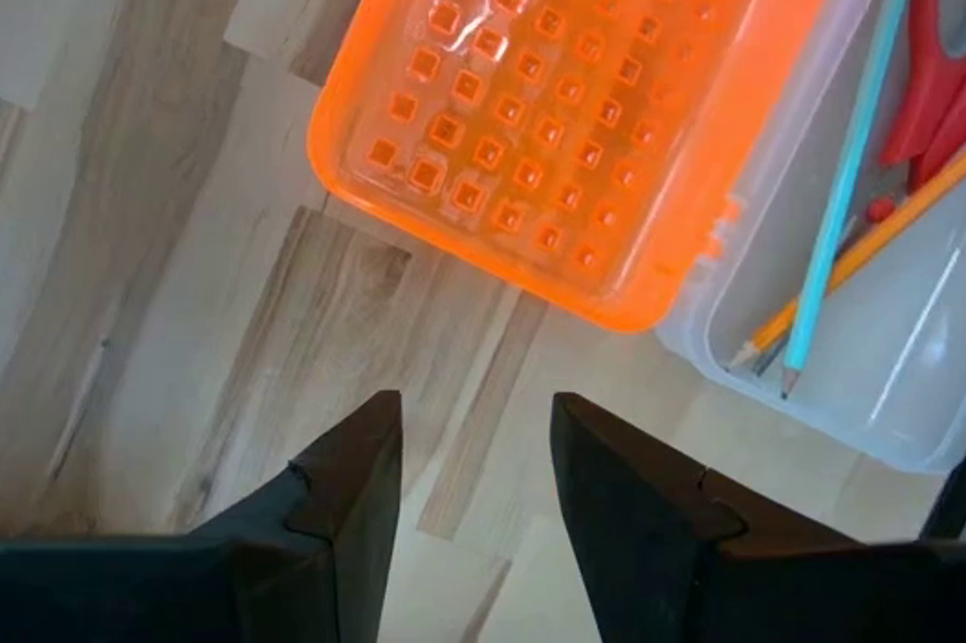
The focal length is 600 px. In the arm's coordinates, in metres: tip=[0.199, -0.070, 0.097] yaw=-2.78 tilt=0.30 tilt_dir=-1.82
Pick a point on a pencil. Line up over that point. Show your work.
Pencil: at (888, 28)
Where the gripper would land: (408, 340)
Error right in the image ≈ 0.180 m
Error up in the image ≈ 0.116 m
Image right, in the arm's axes = (cos(yaw), sin(yaw)) = (cos(-2.78), sin(-2.78)) = (-0.935, -0.354)
Image up, in the arm's axes = (-sin(yaw), cos(yaw)) = (0.354, -0.935)
Move = error right · image right + error up · image up = 0.180 · (-0.935, -0.354) + 0.116 · (0.354, -0.935) = (-0.127, -0.172) m
Target = tip + move = (0.199, -0.070) + (-0.127, -0.172) = (0.072, -0.242) m
Length of the move = √((-0.127)² + (-0.172)²) = 0.214 m
Lined up already (within 0.02 m)? 0.214 ≥ 0.02, so no
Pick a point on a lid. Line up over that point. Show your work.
Lid: at (545, 110)
Where the gripper would land: (408, 340)
Error right in the image ≈ 0.050 m
Error up in the image ≈ 0.084 m
Image right, in the arm's axes = (cos(yaw), sin(yaw)) = (cos(-2.78), sin(-2.78)) = (-0.935, -0.354)
Image up, in the arm's axes = (-sin(yaw), cos(yaw)) = (0.354, -0.935)
Move = error right · image right + error up · image up = 0.050 · (-0.935, -0.354) + 0.084 · (0.354, -0.935) = (-0.017, -0.096) m
Target = tip + move = (0.199, -0.070) + (-0.017, -0.096) = (0.182, -0.166) m
Length of the move = √((-0.017)² + (-0.096)²) = 0.097 m
Lined up already (within 0.02 m)? 0.097 ≥ 0.02, so no
